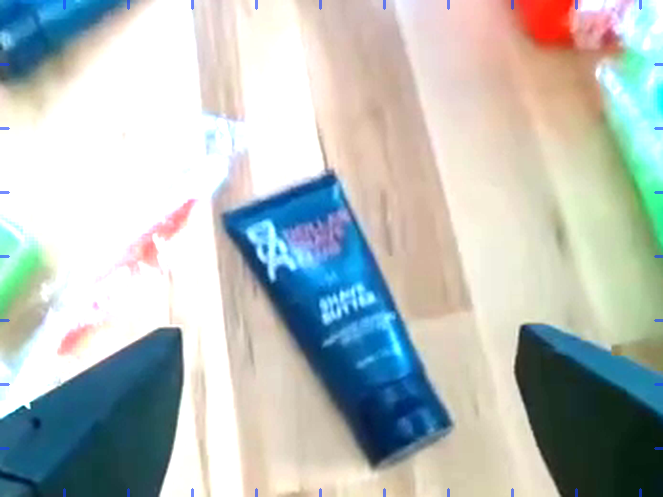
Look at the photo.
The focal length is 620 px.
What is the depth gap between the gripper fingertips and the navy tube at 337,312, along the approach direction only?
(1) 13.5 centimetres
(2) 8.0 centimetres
(2) 8.0 centimetres
